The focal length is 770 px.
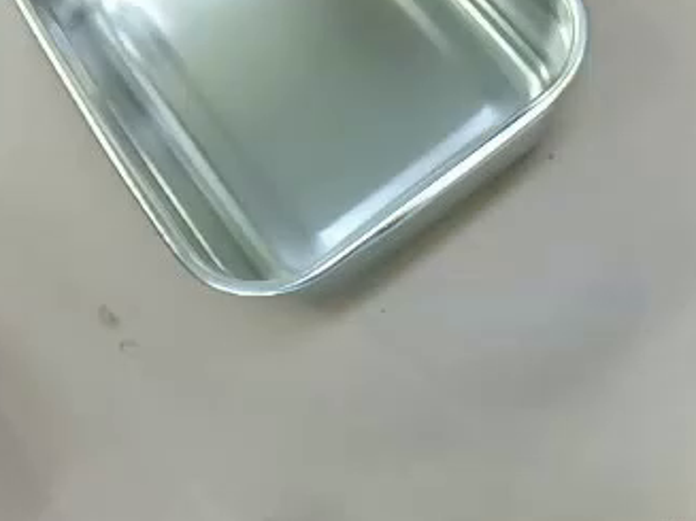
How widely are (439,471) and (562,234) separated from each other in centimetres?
8.3

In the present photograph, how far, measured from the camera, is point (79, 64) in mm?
240

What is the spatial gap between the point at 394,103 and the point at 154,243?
9.6 centimetres

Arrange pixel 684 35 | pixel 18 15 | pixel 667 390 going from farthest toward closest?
pixel 18 15 > pixel 684 35 > pixel 667 390

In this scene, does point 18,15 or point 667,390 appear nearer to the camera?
point 667,390

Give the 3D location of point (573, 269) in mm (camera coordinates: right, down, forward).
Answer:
(70, 2, 234)

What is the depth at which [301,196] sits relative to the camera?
0.258m

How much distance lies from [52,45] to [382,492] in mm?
176

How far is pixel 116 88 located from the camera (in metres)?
0.268

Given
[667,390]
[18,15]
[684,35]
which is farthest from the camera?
[18,15]

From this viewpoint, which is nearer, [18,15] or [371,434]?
[371,434]

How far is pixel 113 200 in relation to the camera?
27.4 cm

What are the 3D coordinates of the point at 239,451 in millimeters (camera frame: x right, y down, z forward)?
(-36, 62, 245)

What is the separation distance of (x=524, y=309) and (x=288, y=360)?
0.077m

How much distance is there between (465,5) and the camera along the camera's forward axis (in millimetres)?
255

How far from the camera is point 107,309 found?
266 mm

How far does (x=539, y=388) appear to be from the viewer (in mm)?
228

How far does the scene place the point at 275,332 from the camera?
25.0 centimetres

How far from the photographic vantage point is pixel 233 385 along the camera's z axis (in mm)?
250

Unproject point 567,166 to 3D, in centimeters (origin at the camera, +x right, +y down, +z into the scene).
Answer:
(7.0, -3.1, 24.1)

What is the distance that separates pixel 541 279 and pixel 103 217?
0.512 feet

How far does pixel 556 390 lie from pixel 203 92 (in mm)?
160

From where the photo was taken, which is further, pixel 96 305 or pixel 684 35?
pixel 96 305
